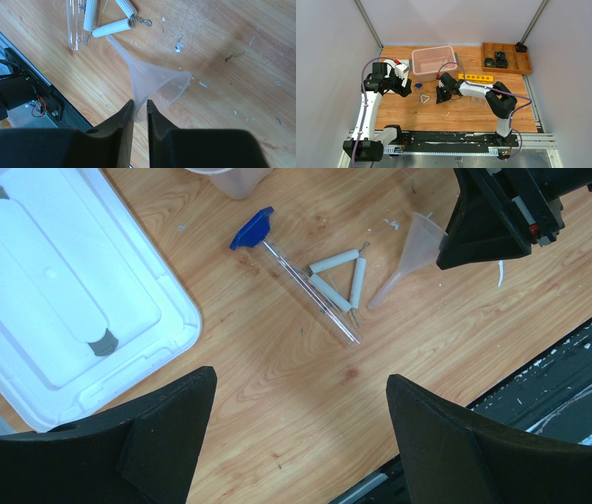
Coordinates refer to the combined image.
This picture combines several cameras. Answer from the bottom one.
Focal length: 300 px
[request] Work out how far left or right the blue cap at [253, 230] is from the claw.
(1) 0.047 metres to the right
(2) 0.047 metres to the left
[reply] (2) 0.047 metres to the left
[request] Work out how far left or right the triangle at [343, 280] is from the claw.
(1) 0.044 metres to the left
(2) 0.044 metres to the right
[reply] (2) 0.044 metres to the right
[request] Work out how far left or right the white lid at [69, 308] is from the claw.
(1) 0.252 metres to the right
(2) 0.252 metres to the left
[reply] (2) 0.252 metres to the left
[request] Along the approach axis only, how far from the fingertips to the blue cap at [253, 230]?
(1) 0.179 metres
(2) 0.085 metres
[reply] (1) 0.179 metres
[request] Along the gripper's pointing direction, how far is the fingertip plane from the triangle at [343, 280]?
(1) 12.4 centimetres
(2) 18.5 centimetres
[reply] (2) 18.5 centimetres
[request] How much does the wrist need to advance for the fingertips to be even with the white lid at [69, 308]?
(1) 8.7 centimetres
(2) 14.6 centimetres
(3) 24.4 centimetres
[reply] (2) 14.6 centimetres
